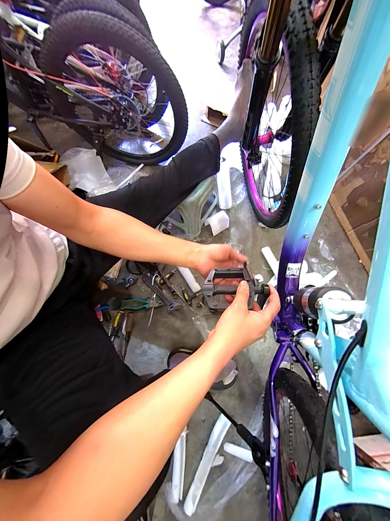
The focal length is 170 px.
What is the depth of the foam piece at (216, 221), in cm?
86.8
